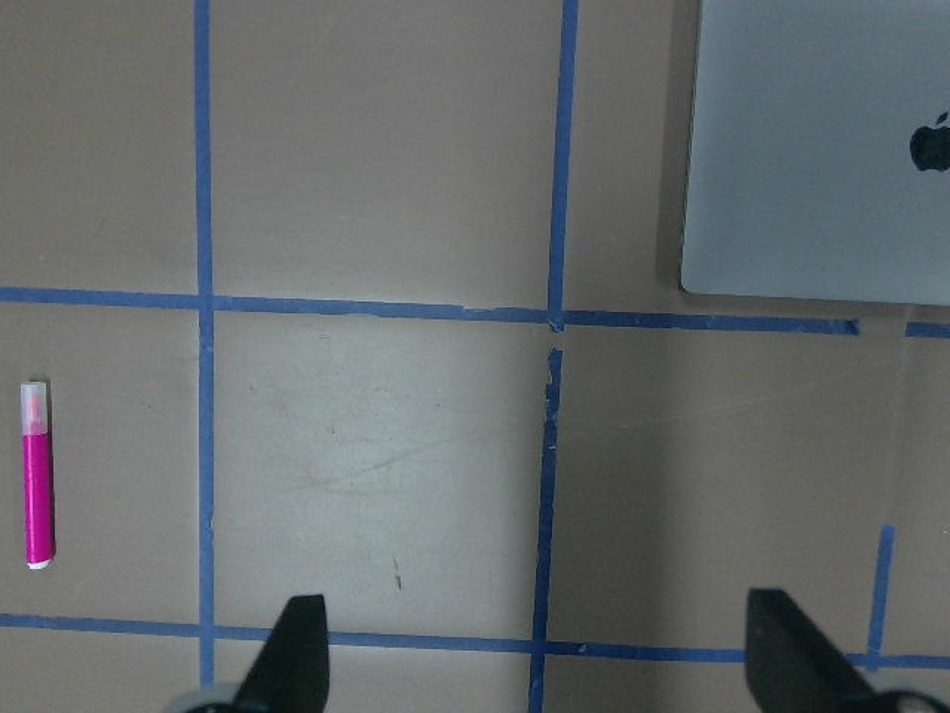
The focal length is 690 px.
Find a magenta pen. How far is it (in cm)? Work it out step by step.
Position in the image: (37, 479)
Opposite edges: (34, 382), (40, 567)
Span in pixels = √((40 - 34)² + (567 - 382)²) = 185 px
Physical span ≈ 13.3 cm
Distance from the camera = focal length × physical span / span in pixels = 690 × 13.3 / 185 = 49.6 cm
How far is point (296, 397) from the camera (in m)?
0.48
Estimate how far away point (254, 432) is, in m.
0.48
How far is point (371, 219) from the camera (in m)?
0.46
